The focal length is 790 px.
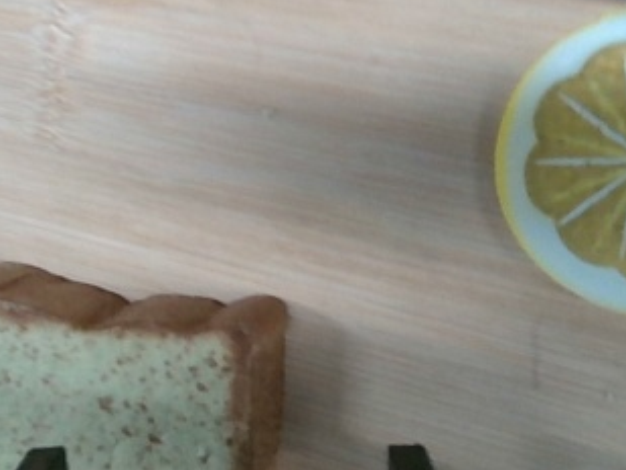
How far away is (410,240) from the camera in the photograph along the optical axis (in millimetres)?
171

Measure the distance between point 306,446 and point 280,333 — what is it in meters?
0.03

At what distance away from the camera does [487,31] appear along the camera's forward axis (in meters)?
0.16

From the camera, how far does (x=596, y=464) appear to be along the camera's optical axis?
6.72 inches

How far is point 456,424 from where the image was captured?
0.585 ft

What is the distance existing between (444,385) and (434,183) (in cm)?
4.6

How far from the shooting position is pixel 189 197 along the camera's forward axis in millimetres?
186

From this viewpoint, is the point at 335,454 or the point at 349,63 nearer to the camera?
the point at 349,63

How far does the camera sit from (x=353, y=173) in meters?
0.17

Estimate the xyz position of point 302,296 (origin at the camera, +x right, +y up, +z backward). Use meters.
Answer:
(-0.002, -0.014, -0.183)

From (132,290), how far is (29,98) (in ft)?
0.18

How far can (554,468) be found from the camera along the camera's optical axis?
17.4 cm

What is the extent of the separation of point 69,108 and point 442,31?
0.09m

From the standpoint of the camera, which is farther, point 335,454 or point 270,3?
point 335,454

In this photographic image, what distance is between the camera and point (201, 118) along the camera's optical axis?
17.9 cm

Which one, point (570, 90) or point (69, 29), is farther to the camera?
point (69, 29)

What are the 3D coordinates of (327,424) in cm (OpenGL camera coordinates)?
(0.3, -4.5, -18.9)

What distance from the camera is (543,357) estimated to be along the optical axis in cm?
16.9

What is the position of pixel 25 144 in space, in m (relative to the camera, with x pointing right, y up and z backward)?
(-0.073, 0.023, -0.196)

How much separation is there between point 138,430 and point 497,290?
0.290 feet

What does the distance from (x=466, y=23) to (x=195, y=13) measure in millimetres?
60
